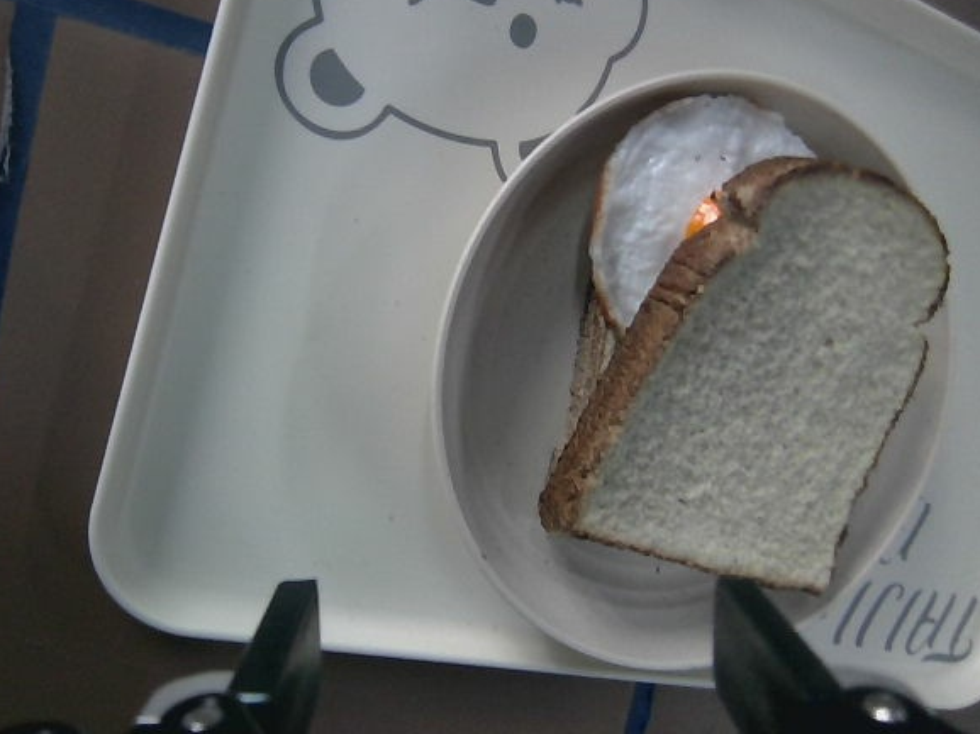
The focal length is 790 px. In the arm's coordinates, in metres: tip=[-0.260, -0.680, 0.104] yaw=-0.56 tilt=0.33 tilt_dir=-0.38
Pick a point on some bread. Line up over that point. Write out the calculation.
Bread: pixel (738, 416)
Where the gripper would land: (394, 495)
Gap right in the picture ≈ 0.103 m
Gap up in the picture ≈ 0.024 m
Picture right, in the arm's axes = (cos(yaw), sin(yaw)) = (cos(-0.56), sin(-0.56)) = (0.847, -0.531)
Picture up, in the arm's axes = (-sin(yaw), cos(yaw)) = (0.531, 0.847)
Move = gap right × picture right + gap up × picture up = 0.103 × (0.847, -0.531) + 0.024 × (0.531, 0.847) = (0.100, -0.034) m
Target = tip + move = (-0.260, -0.680) + (0.100, -0.034) = (-0.160, -0.714) m
Length of the move = √(0.100² + (-0.034)²) = 0.106 m
Lined up before moving (within 0.02 m)? 0.106 ≥ 0.02, so no
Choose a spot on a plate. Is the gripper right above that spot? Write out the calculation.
Plate: pixel (636, 611)
Where the gripper would land: (394, 495)
Gap right in the picture ≈ 0.091 m
Gap up in the picture ≈ -0.053 m
Picture right, in the arm's axes = (cos(yaw), sin(yaw)) = (cos(-0.56), sin(-0.56)) = (0.847, -0.531)
Picture up, in the arm's axes = (-sin(yaw), cos(yaw)) = (0.531, 0.847)
Move = gap right × picture right + gap up × picture up = 0.091 × (0.847, -0.531) + (-0.053) × (0.531, 0.847) = (0.049, -0.093) m
Target = tip + move = (-0.260, -0.680) + (0.049, -0.093) = (-0.211, -0.773) m
Length of the move = √(0.049² + (-0.093)²) = 0.105 m
Lined up (within 0.02 m)? 0.105 ≥ 0.02, so no
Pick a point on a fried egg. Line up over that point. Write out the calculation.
Fried egg: pixel (677, 156)
Where the gripper would land: (394, 495)
Gap right in the picture ≈ 0.085 m
Gap up in the picture ≈ 0.105 m
Picture right, in the arm's axes = (cos(yaw), sin(yaw)) = (cos(-0.56), sin(-0.56)) = (0.847, -0.531)
Picture up, in the arm's axes = (-sin(yaw), cos(yaw)) = (0.531, 0.847)
Move = gap right × picture right + gap up × picture up = 0.085 × (0.847, -0.531) + 0.105 × (0.531, 0.847) = (0.128, 0.044) m
Target = tip + move = (-0.260, -0.680) + (0.128, 0.044) = (-0.132, -0.636) m
Length of the move = √(0.128² + 0.044²) = 0.135 m
Lined up before moving (within 0.02 m)? 0.135 ≥ 0.02, so no
